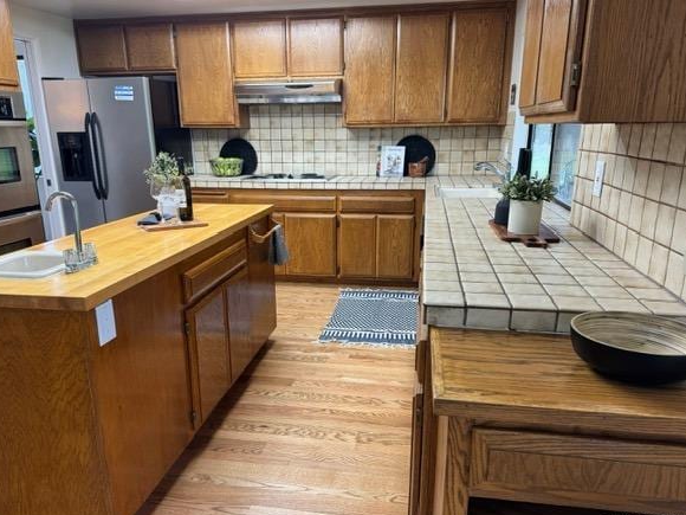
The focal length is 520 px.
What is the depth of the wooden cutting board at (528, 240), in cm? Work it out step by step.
Edge pixels: (493, 231), (560, 238)
True span ~ 26.0 cm
Span in the image = sqrt((560 - 493)**2 + (238 - 231)**2) = 67 px
Distance from the camera = focal length * true span / span in the image = 520 * 26.0 / 67 = 201.8 cm
